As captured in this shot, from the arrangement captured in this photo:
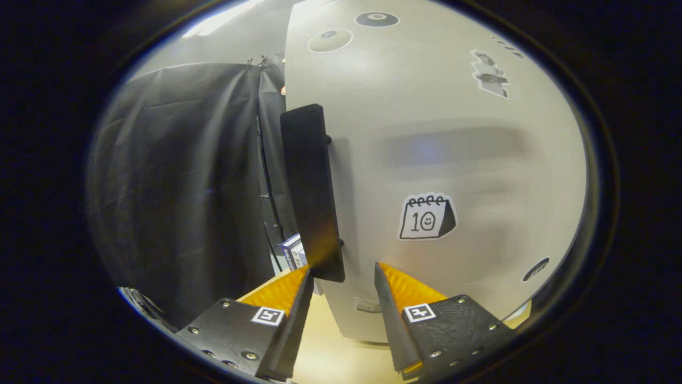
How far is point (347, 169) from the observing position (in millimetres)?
115

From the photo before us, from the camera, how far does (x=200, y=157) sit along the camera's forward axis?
1.572 ft

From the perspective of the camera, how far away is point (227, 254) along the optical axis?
591 millimetres

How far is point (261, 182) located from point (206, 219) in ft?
1.140

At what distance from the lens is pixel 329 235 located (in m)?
0.117

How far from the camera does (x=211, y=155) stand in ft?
1.721

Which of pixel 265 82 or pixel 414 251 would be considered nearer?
pixel 414 251

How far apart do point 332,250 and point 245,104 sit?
2.923ft

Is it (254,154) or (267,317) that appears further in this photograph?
(254,154)

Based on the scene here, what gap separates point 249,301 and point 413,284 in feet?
0.354

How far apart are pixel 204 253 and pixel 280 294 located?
2.226 feet

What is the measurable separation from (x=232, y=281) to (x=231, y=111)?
878 millimetres

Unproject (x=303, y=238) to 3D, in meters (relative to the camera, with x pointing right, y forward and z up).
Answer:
(-0.030, 0.123, -0.033)

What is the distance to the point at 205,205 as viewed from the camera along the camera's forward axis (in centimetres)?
52.2

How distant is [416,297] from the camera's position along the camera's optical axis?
3.32 inches

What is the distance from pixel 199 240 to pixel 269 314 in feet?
2.237

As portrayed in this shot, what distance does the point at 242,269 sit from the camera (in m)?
0.647

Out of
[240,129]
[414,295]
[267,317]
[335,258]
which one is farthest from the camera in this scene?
[240,129]

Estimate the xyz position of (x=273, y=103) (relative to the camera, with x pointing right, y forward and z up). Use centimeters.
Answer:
(-34.8, 67.6, 53.4)

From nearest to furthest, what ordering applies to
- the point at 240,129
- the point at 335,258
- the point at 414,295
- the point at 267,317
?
the point at 267,317 < the point at 414,295 < the point at 335,258 < the point at 240,129

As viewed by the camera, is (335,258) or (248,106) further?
(248,106)

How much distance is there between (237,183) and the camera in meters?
0.659

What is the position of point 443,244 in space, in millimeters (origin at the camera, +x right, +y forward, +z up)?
(69, 105, -36)
